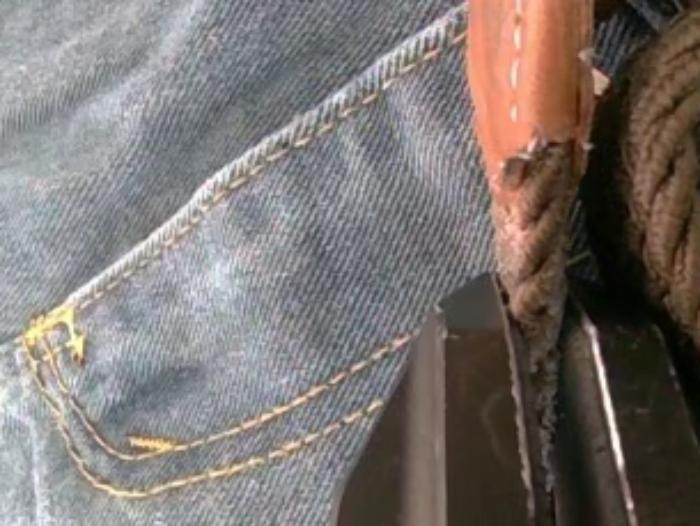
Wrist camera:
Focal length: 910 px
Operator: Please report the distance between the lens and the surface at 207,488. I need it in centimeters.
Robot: That's 14.5 cm.
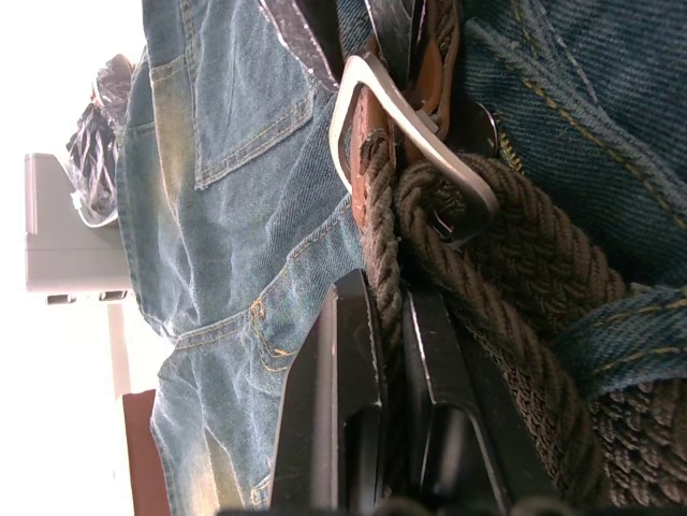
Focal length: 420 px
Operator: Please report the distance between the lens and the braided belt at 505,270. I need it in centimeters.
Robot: That's 8.4 cm.
